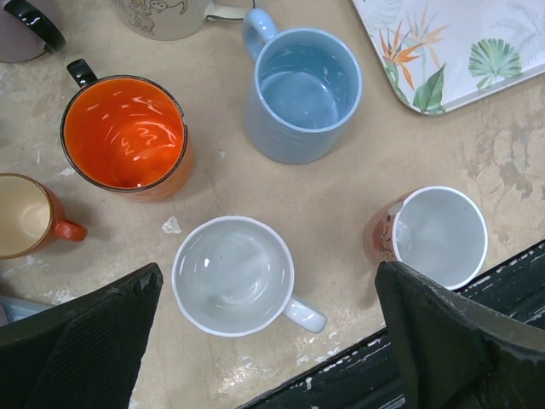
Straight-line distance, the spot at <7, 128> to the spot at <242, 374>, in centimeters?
31.2 cm
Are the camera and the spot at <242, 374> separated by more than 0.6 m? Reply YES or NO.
NO
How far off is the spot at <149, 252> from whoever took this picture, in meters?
0.346 m
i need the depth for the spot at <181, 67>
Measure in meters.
0.371 m
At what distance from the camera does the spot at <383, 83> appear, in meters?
0.395 m
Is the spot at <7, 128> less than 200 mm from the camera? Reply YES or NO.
NO
